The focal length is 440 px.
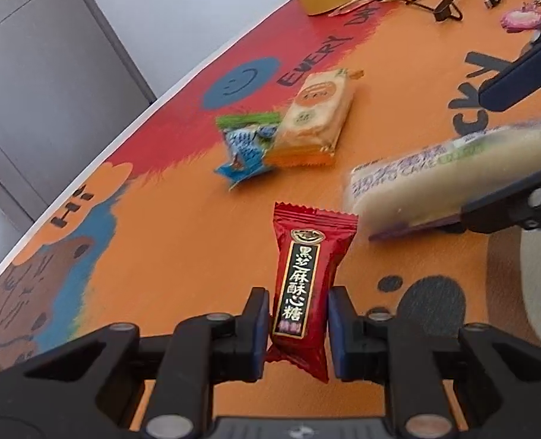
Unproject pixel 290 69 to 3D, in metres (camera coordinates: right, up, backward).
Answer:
(0.019, 0.151, -0.427)

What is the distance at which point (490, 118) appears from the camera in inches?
9.77

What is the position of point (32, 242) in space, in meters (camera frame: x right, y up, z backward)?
(-0.257, -0.028, -0.428)

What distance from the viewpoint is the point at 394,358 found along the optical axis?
3.39 inches

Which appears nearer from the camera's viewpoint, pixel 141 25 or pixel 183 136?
pixel 183 136

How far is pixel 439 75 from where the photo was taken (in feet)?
1.00

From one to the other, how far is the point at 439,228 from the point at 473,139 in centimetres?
4.9

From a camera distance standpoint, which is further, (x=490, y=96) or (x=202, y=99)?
(x=202, y=99)

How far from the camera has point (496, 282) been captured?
0.17 meters

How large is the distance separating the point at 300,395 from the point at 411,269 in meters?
0.08

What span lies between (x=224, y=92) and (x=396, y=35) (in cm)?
18.9

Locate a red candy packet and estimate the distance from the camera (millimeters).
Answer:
[306, 280], 159 millimeters

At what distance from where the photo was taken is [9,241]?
789 mm

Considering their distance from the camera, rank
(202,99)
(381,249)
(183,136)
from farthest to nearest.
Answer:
(202,99) → (183,136) → (381,249)

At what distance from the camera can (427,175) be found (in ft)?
0.62

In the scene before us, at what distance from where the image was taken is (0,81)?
59.69 inches

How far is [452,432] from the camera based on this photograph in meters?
0.06

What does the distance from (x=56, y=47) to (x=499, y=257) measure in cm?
195.1
